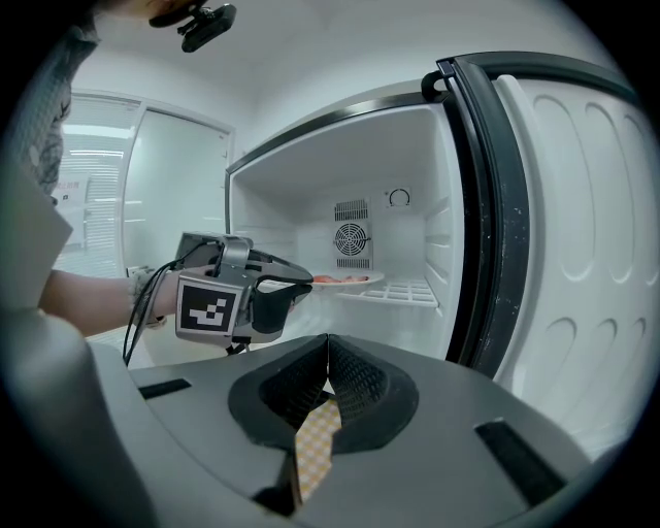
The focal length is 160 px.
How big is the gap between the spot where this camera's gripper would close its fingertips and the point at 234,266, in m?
0.116

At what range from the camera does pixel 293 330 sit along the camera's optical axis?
1.374 feet

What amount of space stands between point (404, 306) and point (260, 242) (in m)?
0.379

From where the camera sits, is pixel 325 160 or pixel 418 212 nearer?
pixel 325 160

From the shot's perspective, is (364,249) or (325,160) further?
(364,249)

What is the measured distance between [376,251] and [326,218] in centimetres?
16.3

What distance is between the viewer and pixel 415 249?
1.058 feet

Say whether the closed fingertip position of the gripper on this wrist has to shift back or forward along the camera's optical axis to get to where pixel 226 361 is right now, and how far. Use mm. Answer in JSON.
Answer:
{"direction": "back", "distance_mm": 48}

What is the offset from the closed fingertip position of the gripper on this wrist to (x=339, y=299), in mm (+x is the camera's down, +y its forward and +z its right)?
(57, 325, 34)

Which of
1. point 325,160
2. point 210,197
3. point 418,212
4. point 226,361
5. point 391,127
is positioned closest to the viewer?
point 226,361

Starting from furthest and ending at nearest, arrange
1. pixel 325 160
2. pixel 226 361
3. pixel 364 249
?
pixel 364 249 → pixel 325 160 → pixel 226 361

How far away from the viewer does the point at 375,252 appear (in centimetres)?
36.7

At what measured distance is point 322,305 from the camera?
0.459 metres

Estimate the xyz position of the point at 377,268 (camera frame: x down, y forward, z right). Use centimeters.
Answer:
(1.9, 37.1, 11.6)

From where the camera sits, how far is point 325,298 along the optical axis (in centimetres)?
45.1

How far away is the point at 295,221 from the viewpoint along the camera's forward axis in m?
0.454

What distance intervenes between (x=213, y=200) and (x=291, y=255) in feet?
4.429

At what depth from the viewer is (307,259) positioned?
46.0cm

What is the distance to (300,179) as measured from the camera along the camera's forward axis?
32.0 centimetres

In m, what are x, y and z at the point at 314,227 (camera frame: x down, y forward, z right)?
(-0.096, 0.438, -0.047)

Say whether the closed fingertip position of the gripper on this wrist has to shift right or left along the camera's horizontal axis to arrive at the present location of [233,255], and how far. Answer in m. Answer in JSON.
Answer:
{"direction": "left", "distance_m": 0.099}

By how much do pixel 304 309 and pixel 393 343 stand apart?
28.3cm

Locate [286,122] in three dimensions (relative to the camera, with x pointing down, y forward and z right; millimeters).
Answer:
(-1229, 1084, -391)

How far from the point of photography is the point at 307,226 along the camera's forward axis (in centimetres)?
44.5

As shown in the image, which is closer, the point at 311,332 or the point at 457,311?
the point at 457,311

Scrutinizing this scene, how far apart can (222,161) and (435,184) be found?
1819 mm

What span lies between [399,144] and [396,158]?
0.132 ft
